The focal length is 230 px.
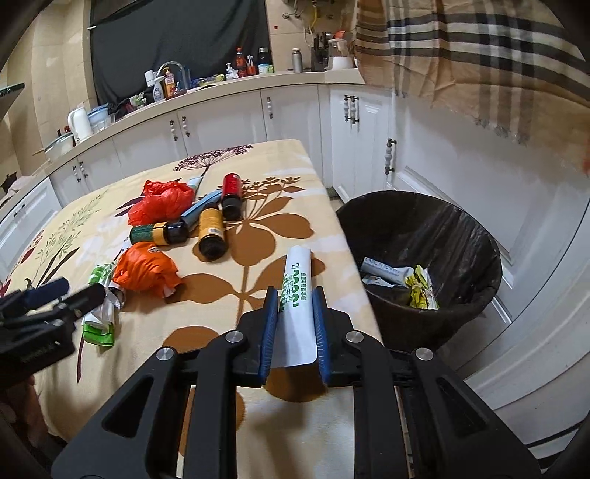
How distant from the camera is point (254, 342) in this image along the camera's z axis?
76 mm

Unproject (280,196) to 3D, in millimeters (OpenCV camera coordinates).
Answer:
(-18, -46, 256)

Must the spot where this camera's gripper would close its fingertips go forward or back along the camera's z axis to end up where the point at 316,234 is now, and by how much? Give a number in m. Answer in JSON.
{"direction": "forward", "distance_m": 0.068}

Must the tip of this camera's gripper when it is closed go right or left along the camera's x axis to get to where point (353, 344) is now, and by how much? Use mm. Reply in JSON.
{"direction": "right", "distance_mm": 19}

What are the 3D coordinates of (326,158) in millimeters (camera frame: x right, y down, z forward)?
(175, -455, 1247)

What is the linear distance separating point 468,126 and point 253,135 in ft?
3.319

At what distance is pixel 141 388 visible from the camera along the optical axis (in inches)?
1.80

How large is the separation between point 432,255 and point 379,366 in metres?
0.380

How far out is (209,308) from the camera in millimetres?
148

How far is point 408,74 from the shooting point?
0.361 m

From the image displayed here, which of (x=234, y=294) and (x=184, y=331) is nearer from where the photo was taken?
(x=184, y=331)

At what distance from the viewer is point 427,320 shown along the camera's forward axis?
199 millimetres

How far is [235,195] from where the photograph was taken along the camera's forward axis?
23.6cm

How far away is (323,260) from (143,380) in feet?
0.476

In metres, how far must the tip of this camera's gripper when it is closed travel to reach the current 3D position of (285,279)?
0.017

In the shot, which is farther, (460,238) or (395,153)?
(395,153)

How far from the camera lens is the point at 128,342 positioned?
123 millimetres

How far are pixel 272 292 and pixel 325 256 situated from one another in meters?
0.072

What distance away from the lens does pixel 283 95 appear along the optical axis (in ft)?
3.233

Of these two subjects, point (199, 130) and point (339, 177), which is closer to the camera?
point (199, 130)

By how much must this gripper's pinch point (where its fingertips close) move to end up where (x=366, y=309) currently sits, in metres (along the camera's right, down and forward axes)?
(0.044, 0.010, 0.007)

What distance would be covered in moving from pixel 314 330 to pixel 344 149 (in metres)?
1.066

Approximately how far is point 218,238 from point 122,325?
11.5 centimetres

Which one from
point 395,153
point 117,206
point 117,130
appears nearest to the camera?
point 117,206

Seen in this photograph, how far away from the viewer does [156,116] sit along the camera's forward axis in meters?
0.893

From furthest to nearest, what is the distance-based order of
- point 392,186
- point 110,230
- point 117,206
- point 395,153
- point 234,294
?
point 392,186 > point 395,153 > point 117,206 > point 110,230 > point 234,294

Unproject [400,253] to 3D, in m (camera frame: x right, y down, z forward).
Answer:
(0.204, 0.032, 0.411)
